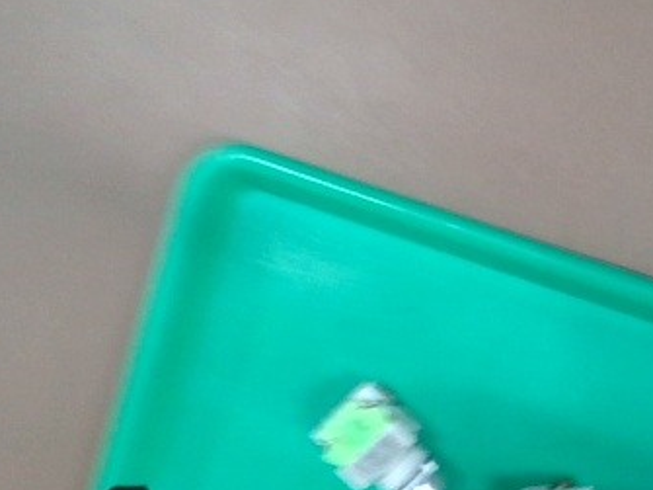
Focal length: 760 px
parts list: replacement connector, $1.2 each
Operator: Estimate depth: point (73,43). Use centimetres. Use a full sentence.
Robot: The scene depth at point (73,43) is 40.7cm.
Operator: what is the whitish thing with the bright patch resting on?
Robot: it's resting on the tray.
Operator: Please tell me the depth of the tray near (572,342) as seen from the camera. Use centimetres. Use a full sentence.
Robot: Seen from the camera, the tray near (572,342) lies at a depth of 36.2cm.
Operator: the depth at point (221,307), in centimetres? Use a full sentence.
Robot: The z-distance from the camera to point (221,307) is 40.1cm.
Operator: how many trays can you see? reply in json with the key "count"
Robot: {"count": 1}
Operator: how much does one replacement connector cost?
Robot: $1.2 each
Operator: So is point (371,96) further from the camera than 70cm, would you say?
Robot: no
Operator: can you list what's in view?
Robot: there's a green tray on a brownish surface, a blurry white and light green object in it, and bits of other things at the bottom edge.
